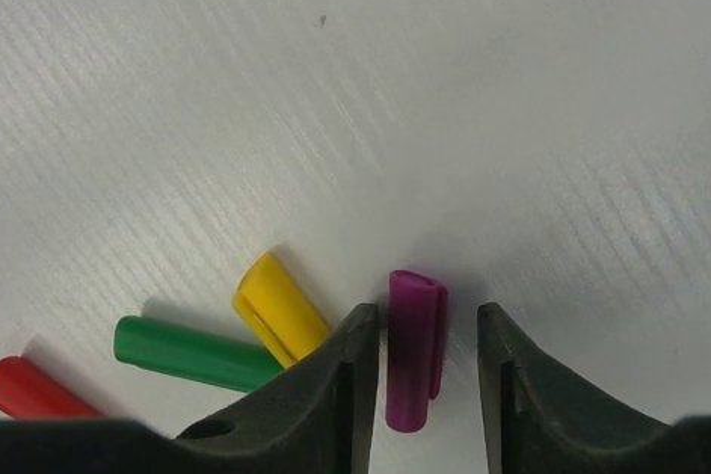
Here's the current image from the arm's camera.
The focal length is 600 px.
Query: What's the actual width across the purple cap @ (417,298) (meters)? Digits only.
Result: 0.015
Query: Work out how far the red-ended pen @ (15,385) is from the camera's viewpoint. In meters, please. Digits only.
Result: 0.147
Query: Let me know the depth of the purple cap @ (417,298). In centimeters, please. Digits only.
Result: 14.2
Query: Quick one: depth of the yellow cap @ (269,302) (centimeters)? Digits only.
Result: 14.2
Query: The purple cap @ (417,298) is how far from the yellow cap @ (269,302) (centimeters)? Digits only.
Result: 3.6
